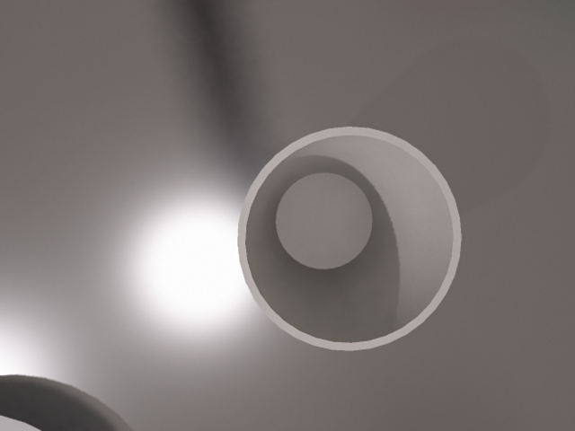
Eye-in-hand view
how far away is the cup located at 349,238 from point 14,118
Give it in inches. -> Estimated: 7.4 inches.
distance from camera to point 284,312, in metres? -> Maybe 0.196 metres.
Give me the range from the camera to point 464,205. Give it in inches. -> Estimated at 11.0 inches.
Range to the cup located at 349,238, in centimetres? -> I'd estimate 27.5 centimetres.
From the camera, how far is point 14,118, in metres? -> 0.268 metres.
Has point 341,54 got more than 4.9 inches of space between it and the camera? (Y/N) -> Y.
